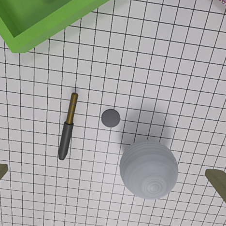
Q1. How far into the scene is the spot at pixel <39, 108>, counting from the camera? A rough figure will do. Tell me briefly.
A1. The depth of the spot at pixel <39, 108> is 7 inches.

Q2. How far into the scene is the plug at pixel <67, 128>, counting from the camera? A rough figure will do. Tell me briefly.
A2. The depth of the plug at pixel <67, 128> is 6 inches.

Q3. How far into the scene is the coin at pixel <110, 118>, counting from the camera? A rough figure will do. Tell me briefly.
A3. The depth of the coin at pixel <110, 118> is 7 inches.

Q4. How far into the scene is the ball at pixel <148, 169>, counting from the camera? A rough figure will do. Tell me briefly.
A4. The depth of the ball at pixel <148, 169> is 5 inches.

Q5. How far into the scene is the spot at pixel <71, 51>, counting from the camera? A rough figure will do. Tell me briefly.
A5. The depth of the spot at pixel <71, 51> is 6 inches.

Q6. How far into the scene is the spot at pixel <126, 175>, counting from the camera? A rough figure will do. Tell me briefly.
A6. The depth of the spot at pixel <126, 175> is 6 inches.

